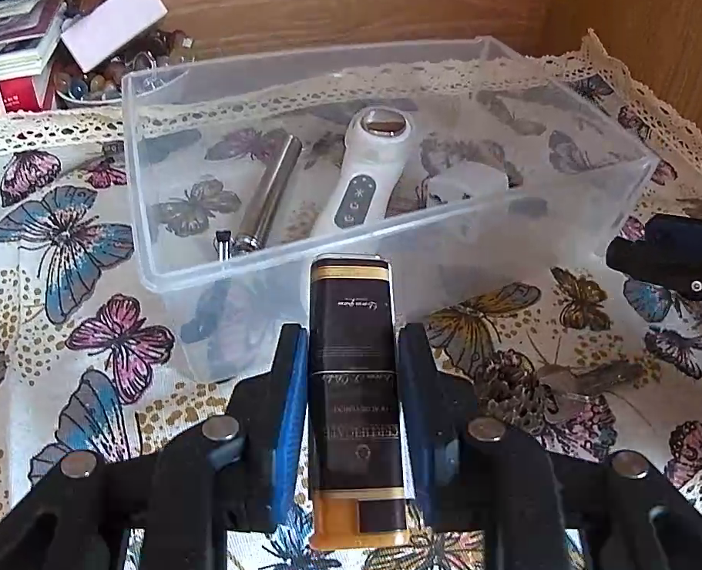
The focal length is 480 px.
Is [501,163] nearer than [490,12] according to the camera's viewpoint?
Yes

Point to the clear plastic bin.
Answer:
(587, 216)

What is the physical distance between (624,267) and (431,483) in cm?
16.1

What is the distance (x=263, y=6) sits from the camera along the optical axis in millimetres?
351

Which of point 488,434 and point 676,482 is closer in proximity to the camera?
point 488,434

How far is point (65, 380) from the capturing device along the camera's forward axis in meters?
0.18

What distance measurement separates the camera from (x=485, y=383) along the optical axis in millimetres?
207

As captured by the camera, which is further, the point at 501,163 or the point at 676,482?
the point at 501,163

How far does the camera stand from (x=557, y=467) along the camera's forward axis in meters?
0.07

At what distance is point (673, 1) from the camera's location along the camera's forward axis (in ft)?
1.00

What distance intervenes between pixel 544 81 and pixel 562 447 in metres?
0.22

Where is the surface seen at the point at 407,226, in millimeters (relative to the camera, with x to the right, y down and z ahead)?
(20, -20, 163)

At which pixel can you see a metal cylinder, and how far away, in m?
[271, 192], 0.269 m

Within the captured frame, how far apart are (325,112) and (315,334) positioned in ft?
0.85

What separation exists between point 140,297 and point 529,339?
0.620ft

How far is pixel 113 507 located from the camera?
0.07 metres

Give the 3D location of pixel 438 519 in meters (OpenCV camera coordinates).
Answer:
(0.014, 0.040, 0.072)

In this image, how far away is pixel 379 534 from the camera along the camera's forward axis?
97 millimetres

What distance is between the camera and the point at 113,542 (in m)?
0.06
